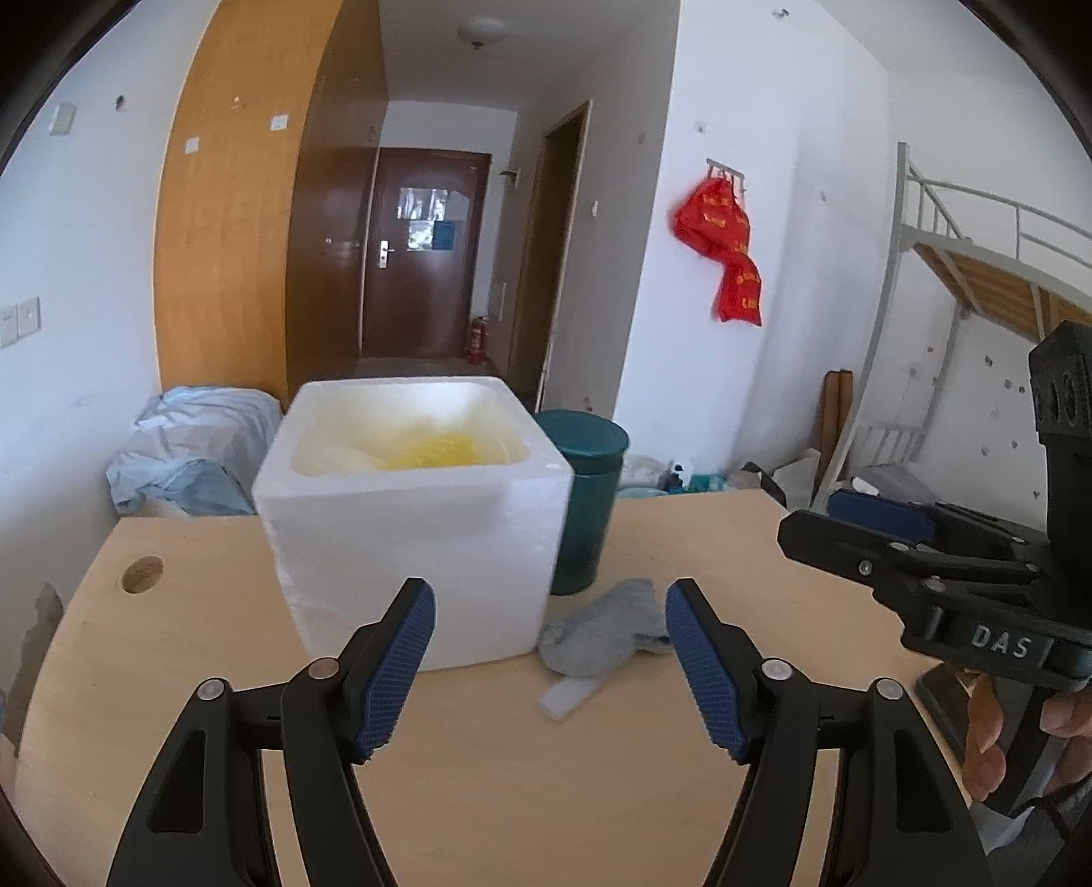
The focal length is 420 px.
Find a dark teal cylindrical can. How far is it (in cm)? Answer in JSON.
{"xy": [587, 499], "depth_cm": 33.1}
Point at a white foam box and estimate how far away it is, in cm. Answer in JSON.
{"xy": [417, 512], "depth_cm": 20.8}
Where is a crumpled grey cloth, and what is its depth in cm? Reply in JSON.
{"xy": [605, 628], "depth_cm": 30.8}
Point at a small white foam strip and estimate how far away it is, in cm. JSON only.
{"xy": [570, 696], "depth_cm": 27.3}
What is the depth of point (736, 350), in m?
1.73
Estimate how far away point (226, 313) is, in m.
1.10
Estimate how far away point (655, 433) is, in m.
1.82
